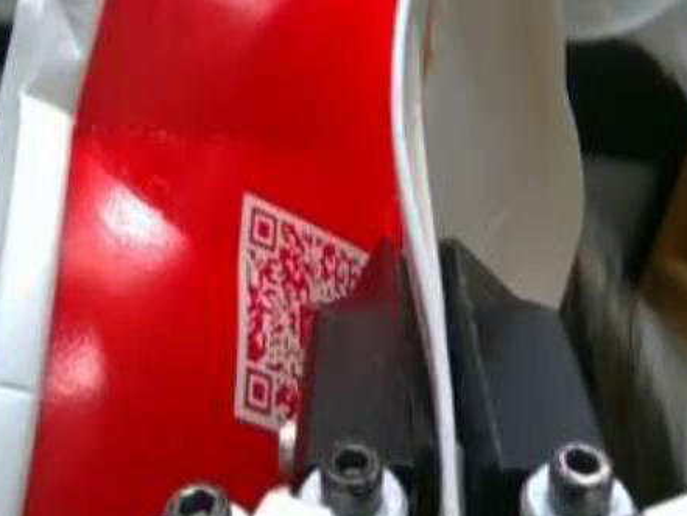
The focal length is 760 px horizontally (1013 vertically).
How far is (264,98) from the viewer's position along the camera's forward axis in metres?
0.139

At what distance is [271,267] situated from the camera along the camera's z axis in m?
0.134

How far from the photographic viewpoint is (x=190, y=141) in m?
0.132

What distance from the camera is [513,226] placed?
0.183 metres

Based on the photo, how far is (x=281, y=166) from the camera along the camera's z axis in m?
0.140

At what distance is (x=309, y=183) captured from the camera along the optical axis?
14.2 centimetres

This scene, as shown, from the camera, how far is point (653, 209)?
1.279 meters

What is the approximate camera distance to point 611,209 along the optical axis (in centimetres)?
121.6

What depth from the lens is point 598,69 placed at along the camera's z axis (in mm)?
1082
